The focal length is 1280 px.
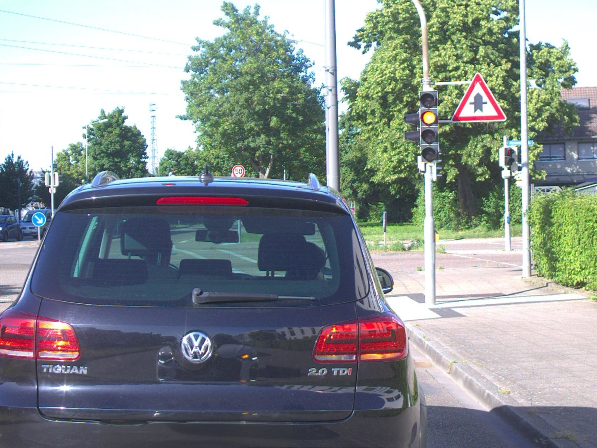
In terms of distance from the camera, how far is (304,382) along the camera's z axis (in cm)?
466

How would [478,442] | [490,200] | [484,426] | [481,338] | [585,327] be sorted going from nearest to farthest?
[478,442] → [484,426] → [481,338] → [585,327] → [490,200]

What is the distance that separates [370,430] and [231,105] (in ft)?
216

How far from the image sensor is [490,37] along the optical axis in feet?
169

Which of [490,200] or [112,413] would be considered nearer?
[112,413]

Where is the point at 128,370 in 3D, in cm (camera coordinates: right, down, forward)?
(-62, 53, 469)

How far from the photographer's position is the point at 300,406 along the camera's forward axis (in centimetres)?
475

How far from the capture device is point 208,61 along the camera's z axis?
6837cm

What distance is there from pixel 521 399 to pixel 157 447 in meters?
5.38

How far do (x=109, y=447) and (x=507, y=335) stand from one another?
10.3 meters

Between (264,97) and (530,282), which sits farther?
(264,97)

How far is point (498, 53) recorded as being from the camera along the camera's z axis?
49385 mm

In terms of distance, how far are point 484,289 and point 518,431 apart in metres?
13.2

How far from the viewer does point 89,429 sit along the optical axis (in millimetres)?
4619

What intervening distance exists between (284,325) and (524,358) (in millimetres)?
7919

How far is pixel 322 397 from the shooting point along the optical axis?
15.4 feet

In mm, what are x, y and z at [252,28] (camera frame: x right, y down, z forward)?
(-2457, -10359, 68008)

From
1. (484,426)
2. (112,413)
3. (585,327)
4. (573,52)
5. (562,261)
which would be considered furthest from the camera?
(573,52)

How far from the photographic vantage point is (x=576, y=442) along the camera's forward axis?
7.92 m

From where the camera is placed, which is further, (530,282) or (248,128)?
(248,128)

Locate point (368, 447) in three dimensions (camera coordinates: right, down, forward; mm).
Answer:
(261, 823, 4760)

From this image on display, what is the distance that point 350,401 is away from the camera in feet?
15.7

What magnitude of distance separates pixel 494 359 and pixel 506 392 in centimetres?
219
